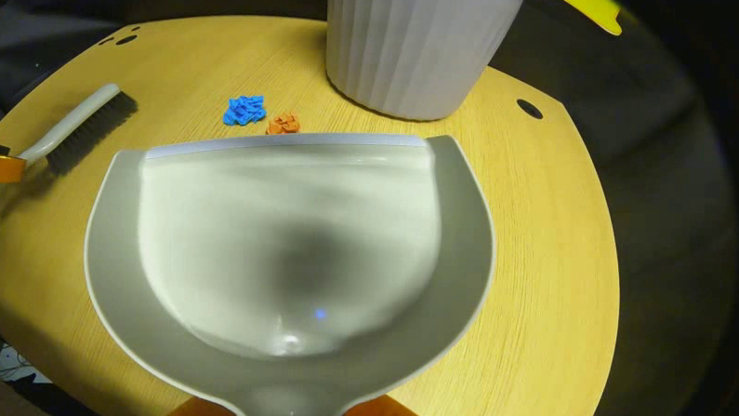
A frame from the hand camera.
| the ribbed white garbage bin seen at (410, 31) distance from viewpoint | 0.227 m. |
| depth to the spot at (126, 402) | 0.121 m. |
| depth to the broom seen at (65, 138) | 0.192 m. |
